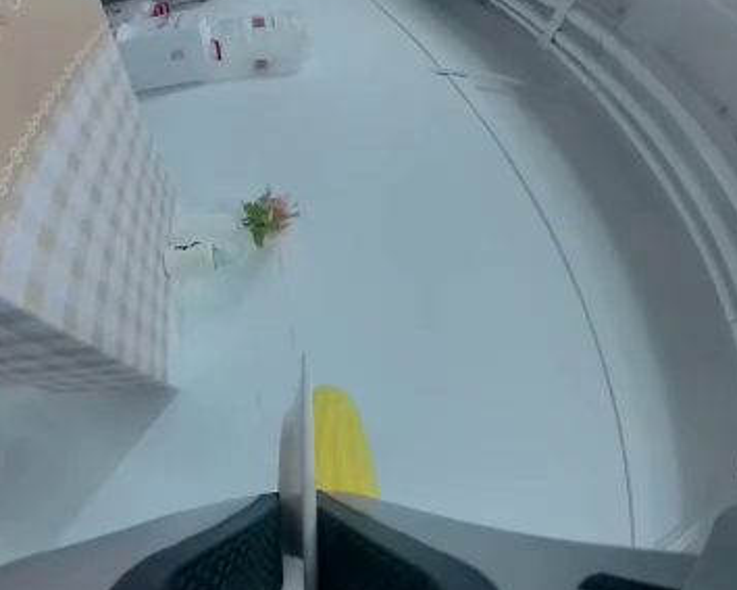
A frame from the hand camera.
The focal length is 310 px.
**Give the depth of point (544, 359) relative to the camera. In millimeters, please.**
Approx. 953 mm

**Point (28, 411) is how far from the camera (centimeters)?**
Approx. 48.9 cm

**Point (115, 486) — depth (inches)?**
Approx. 19.4 in

